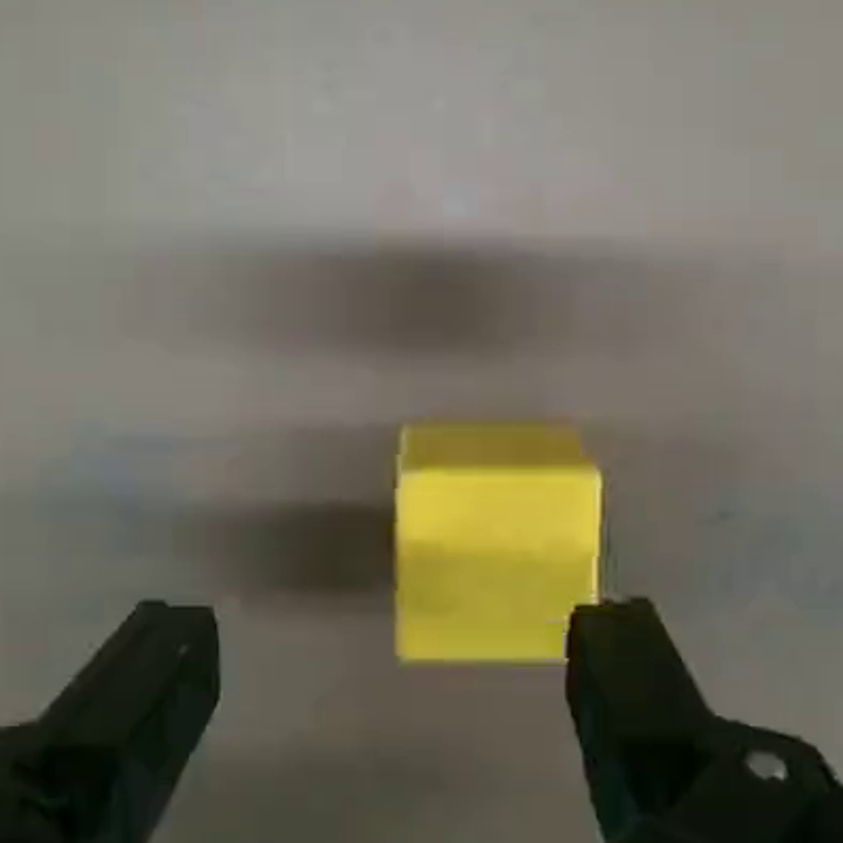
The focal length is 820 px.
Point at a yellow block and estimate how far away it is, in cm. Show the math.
Location: (497, 500)
Endpoints: (396, 542), (599, 542)
Apparent span = 599 − 396 = 203 px
Real span ≈ 4.9 cm
Distance = focal length × real span ÷ apparent span = 820 × 4.9 ÷ 203 = 19.8 cm
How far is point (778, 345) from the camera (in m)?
0.245
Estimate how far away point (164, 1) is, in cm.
22.3
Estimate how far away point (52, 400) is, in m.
0.239
